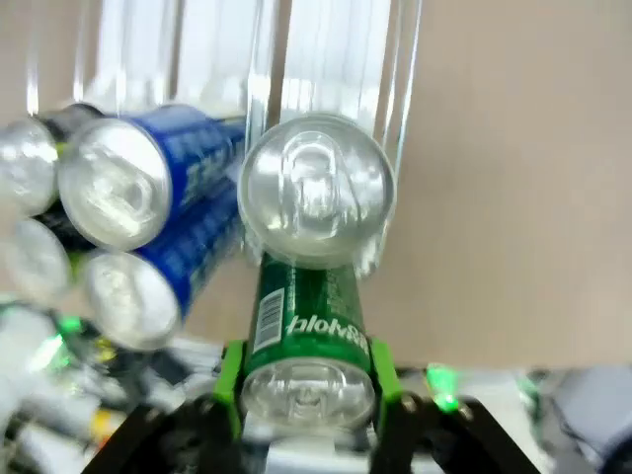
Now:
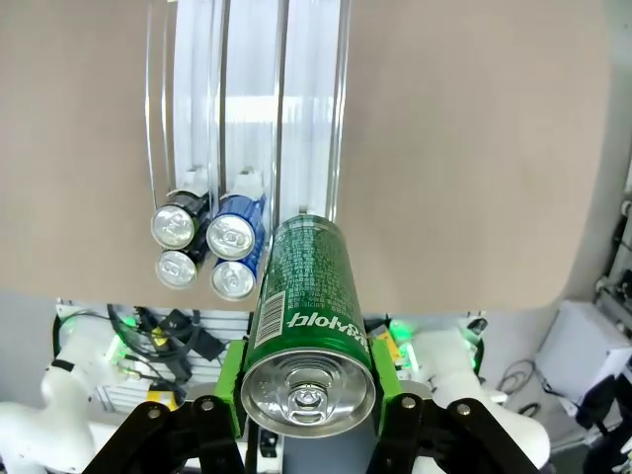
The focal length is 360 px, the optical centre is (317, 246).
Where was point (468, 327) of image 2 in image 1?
[527, 375]
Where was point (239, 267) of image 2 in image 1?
[138, 270]
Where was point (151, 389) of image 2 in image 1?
[101, 408]
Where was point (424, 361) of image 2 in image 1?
hidden
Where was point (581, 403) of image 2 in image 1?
[602, 450]
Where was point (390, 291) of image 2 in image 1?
[456, 333]
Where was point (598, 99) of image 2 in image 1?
out of view
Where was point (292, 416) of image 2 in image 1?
moved
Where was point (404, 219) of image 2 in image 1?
[503, 209]
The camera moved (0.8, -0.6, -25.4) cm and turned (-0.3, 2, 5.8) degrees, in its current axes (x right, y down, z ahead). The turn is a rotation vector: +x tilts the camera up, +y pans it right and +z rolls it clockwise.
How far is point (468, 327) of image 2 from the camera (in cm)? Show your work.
In image 1: (527, 375)
Lens distortion: too large to triangulate
Estimated depth ≈ 78.9 cm
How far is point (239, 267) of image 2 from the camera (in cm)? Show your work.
In image 1: (138, 270)
Lens distortion: too large to triangulate
Estimated depth ≈ 38.7 cm
